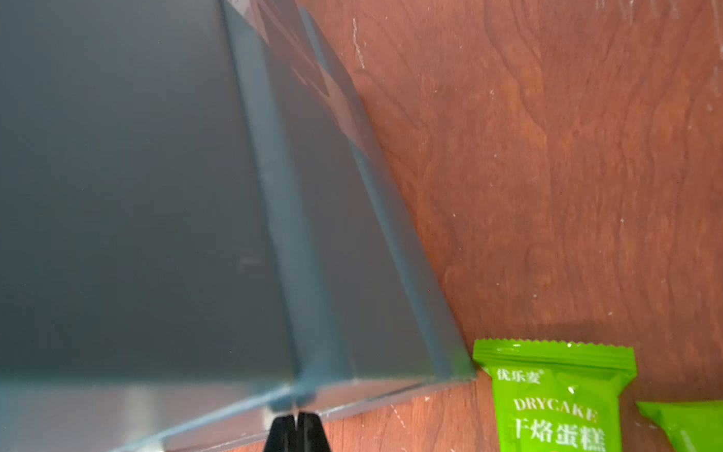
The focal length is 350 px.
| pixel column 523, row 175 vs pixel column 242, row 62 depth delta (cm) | 11 |
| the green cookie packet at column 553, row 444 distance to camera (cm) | 14 |
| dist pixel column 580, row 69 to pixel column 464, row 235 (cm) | 9 |
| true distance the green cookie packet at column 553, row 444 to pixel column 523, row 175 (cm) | 11 |
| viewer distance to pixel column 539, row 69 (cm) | 21 |
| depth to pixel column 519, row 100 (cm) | 21 |
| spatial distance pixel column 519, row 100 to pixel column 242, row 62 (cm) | 17 |
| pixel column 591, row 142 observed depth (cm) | 18 |
